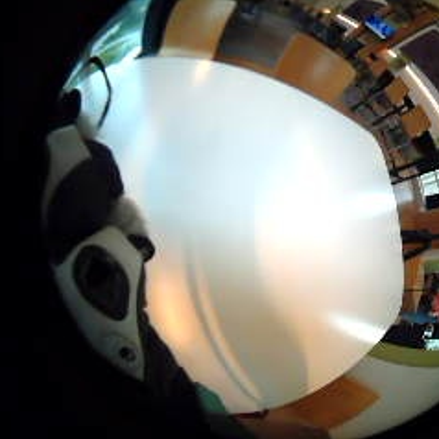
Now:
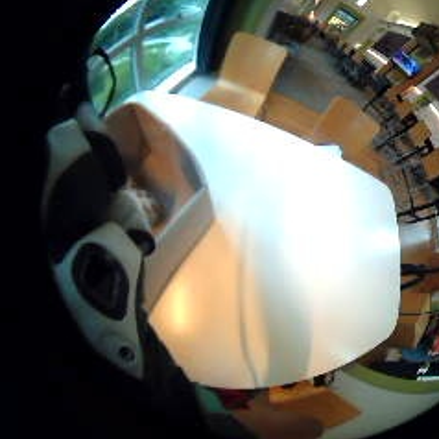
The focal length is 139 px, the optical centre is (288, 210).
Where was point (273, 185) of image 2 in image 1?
[186, 125]
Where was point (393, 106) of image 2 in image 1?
[367, 65]
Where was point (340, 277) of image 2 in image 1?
[328, 266]
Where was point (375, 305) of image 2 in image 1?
[379, 288]
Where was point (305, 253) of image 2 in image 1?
[256, 238]
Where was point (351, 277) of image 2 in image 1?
[345, 261]
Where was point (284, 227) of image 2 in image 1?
[206, 195]
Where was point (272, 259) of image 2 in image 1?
[188, 260]
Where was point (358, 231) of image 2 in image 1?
[347, 188]
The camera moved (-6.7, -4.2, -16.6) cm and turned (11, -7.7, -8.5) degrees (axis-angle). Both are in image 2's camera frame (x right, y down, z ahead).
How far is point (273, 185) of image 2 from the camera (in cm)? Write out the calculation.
In image 1: (186, 125)
Lens distortion: too large to triangulate
Depth by eye: about 35.1 cm
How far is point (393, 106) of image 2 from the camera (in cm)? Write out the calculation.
In image 1: (367, 65)
Lens distortion: too large to triangulate
Depth by eye: about 222.1 cm
